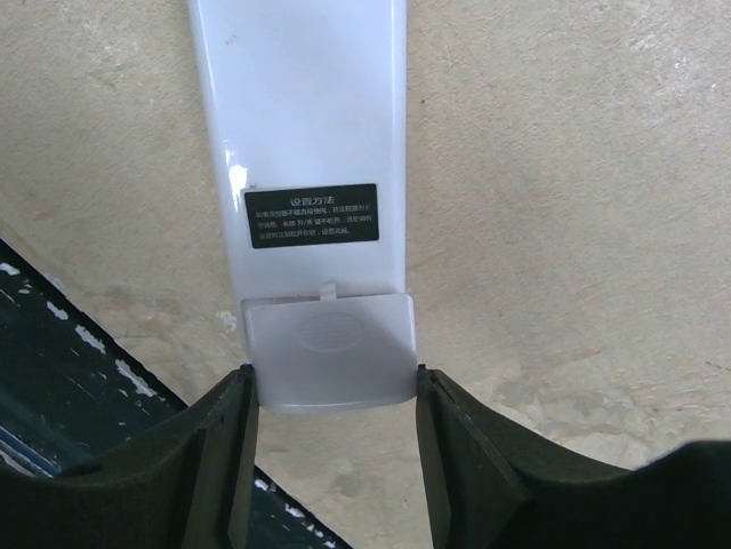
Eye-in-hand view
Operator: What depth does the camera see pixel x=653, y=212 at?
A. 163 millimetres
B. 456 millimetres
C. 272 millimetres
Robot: A.
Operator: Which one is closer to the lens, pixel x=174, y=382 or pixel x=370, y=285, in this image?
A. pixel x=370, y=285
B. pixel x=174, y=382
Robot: A.
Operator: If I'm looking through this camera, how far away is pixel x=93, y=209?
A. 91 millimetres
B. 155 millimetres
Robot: B.
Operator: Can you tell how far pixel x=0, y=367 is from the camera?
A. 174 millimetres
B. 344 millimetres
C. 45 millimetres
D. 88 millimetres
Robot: A.
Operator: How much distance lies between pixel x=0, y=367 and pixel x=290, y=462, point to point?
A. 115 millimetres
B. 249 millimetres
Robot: A.
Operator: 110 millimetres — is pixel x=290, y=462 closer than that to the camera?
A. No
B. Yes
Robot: A.
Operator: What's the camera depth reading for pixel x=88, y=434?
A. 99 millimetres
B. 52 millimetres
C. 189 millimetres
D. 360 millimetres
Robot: C.
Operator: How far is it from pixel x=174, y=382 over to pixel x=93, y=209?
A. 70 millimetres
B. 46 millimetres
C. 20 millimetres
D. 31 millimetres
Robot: A.
